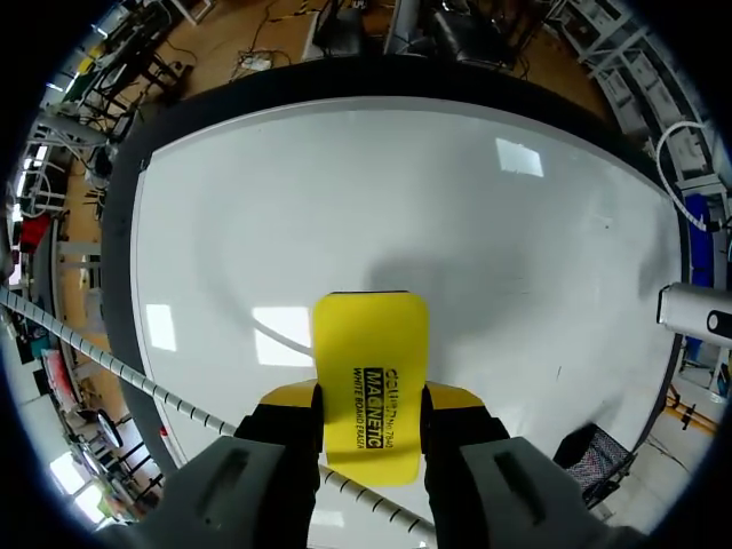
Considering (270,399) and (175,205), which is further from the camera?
(175,205)

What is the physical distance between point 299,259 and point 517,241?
166 millimetres

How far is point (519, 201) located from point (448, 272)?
8.6 cm

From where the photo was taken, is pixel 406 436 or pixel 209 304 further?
pixel 209 304

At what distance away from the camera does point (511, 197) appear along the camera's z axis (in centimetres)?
16.0

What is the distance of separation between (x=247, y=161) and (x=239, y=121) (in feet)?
0.167

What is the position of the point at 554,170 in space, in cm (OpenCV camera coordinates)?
(16.6, -10.0, 15.7)

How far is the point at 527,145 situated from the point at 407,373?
20.9 centimetres

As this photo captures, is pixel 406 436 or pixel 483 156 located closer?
pixel 406 436

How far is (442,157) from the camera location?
0.525 feet

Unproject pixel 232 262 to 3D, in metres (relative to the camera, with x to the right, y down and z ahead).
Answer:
(-0.110, -0.014, 0.168)

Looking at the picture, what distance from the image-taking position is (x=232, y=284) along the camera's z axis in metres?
0.169

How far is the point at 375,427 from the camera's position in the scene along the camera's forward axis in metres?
0.095

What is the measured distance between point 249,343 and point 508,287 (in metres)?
0.207

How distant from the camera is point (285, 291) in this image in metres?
0.168

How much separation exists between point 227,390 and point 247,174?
189mm

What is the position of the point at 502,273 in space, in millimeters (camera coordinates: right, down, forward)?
(99, -5, 164)

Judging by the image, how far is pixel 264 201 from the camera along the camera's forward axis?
0.165 meters

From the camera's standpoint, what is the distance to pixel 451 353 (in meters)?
0.168

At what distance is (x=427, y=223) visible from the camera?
0.537ft

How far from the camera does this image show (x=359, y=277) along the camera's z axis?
0.547ft
